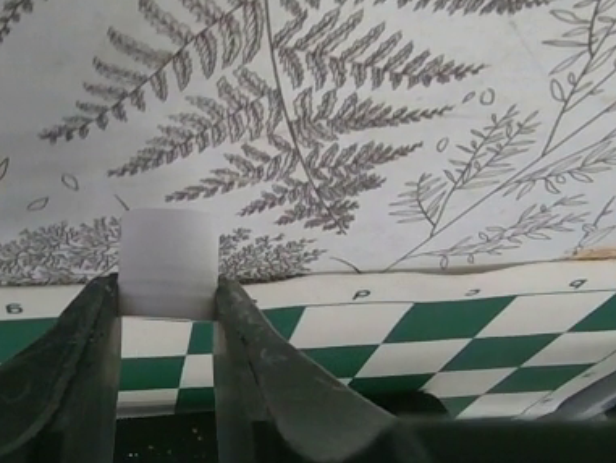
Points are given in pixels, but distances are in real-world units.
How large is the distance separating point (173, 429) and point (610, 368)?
0.200 meters

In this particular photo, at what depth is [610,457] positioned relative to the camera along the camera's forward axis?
3.6 cm

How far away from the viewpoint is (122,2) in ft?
0.379

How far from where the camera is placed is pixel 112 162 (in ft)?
0.503

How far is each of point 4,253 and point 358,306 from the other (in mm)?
119

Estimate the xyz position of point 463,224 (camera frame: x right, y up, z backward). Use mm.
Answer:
(42, 2, -208)

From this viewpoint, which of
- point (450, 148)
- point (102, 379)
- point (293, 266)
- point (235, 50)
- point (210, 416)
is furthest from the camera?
point (210, 416)

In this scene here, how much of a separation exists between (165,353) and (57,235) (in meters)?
0.089

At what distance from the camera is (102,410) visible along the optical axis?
7.5cm

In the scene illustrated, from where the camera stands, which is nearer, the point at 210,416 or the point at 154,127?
the point at 154,127

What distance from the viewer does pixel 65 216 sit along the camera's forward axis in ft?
0.549

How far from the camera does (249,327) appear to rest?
10.9cm

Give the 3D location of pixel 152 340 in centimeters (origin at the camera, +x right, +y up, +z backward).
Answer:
(-5.4, -3.8, -23.8)

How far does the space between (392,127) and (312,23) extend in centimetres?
3.9

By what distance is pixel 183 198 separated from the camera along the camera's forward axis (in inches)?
6.71

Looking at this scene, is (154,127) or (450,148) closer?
(154,127)

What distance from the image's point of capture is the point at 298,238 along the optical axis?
0.198m

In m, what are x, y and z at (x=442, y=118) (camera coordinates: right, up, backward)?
(0.029, 0.025, -0.163)

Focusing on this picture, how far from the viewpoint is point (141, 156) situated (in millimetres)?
153

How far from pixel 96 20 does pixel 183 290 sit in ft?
0.171

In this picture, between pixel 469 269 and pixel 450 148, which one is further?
pixel 469 269

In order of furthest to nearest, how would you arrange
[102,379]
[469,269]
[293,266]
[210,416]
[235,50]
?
[210,416] → [469,269] → [293,266] → [235,50] → [102,379]
